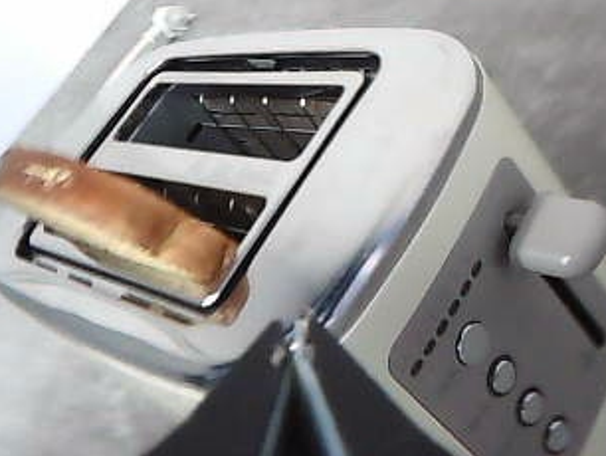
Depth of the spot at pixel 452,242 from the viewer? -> Estimated at 27.9 centimetres.
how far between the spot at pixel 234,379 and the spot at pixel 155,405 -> approx 48.3 centimetres
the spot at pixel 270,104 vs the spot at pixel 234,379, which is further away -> It's the spot at pixel 270,104.
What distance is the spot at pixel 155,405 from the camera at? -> Its depth is about 57.4 centimetres.
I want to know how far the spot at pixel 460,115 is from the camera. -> It's about 28.1 centimetres away.
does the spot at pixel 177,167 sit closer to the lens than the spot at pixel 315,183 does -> No.
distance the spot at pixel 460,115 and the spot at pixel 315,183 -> Just about 5.1 centimetres.
